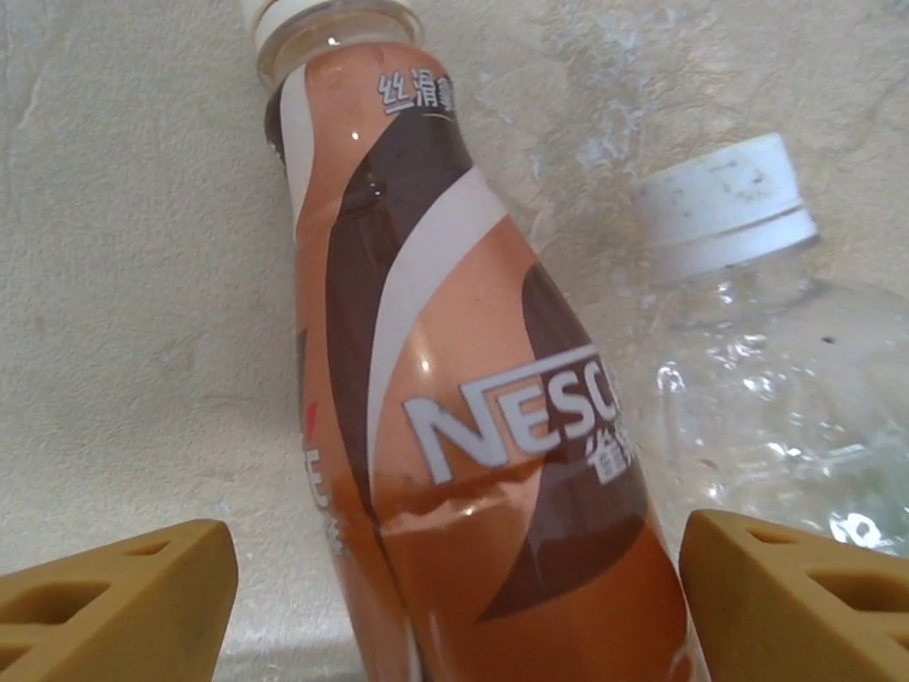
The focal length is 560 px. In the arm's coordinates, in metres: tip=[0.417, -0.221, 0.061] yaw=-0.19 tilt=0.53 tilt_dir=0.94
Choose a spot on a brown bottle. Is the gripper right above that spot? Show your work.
Brown bottle: at (455, 412)
Spot straight below the gripper: (453, 539)
Error right in the picture ≈ -0.005 m
Error up in the picture ≈ 0.024 m
Picture right, in the arm's axes = (cos(yaw), sin(yaw)) = (cos(-0.19), sin(-0.19)) = (0.982, -0.189)
Picture up, in the arm's axes = (-sin(yaw), cos(yaw)) = (0.189, 0.982)
Move = error right × picture right + error up × picture up = -0.005 × (0.982, -0.189) + 0.024 × (0.189, 0.982) = (0.000, 0.025) m
New position = tip + move = (0.417, -0.221) + (0.000, 0.025) = (0.417, -0.196) m
Distance to move = √(0.000² + 0.025²) = 0.025 m
Lined up (within 0.02 m)? 0.025 ≥ 0.02, so no
